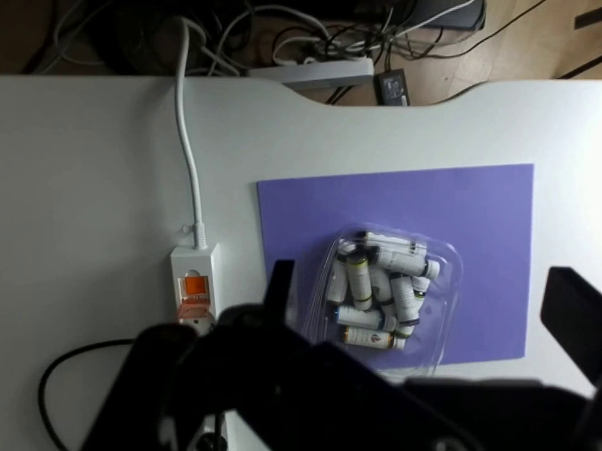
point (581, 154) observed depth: 52.0 cm
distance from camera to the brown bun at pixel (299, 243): Not in the image
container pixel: (434, 313)
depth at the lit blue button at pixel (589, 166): No lit blue button in view
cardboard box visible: No
